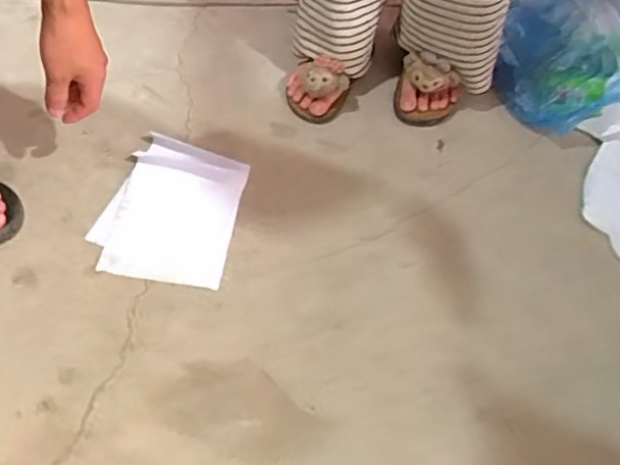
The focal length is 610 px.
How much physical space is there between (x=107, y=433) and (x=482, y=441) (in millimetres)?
364

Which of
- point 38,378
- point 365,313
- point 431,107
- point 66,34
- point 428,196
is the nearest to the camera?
point 66,34

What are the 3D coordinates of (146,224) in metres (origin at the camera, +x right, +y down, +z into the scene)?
(-0.202, -0.010, 0.739)

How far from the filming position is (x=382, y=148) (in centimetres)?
84.5

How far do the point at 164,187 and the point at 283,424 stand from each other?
1.089 feet

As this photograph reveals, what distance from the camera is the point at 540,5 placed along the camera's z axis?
86.9 cm

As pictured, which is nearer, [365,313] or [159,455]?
[159,455]

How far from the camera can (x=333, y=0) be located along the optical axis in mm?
781

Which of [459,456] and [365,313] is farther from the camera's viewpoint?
[365,313]

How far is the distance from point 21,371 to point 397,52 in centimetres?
65.5

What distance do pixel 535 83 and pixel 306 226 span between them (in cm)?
41.8

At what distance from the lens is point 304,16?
2.736 feet

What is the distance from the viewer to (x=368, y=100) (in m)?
0.901

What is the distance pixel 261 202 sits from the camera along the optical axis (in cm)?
77.1

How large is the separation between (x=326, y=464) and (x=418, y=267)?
9.35 inches

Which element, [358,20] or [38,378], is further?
[358,20]

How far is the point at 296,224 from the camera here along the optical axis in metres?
0.753

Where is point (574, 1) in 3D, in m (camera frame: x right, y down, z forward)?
(0.364, -0.320, 0.848)

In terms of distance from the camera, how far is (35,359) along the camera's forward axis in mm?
626

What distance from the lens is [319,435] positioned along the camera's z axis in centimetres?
61.5

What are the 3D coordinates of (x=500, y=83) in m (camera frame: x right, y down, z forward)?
(0.277, -0.221, 0.902)

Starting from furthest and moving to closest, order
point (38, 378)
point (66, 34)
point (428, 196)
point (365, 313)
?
point (428, 196), point (365, 313), point (38, 378), point (66, 34)

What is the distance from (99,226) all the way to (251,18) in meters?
0.476
